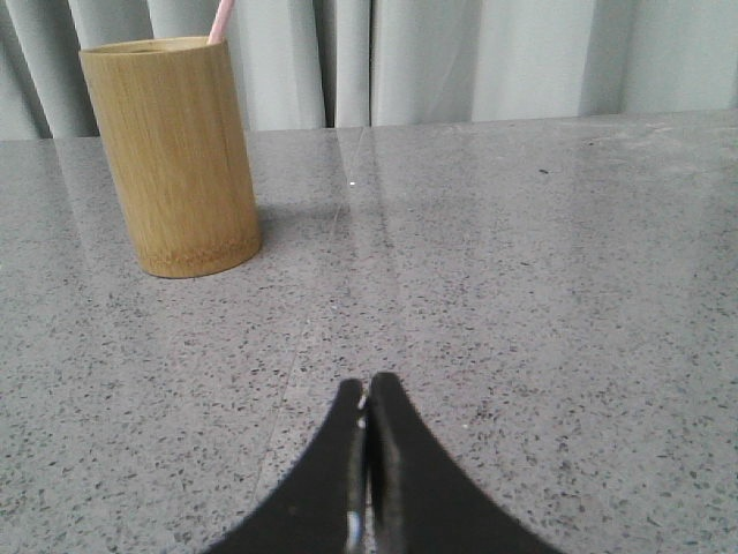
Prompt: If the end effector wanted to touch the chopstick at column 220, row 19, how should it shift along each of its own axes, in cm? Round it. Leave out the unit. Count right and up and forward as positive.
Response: (-8, 9, 24)

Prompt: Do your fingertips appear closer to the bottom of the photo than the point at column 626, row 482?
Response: No

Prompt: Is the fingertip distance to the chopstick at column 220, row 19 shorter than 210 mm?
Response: No

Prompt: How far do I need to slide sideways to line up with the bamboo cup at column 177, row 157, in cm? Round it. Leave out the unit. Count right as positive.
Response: -11

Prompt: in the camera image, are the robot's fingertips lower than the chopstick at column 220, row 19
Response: Yes

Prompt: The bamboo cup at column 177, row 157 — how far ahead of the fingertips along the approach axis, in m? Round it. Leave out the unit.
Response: 0.21

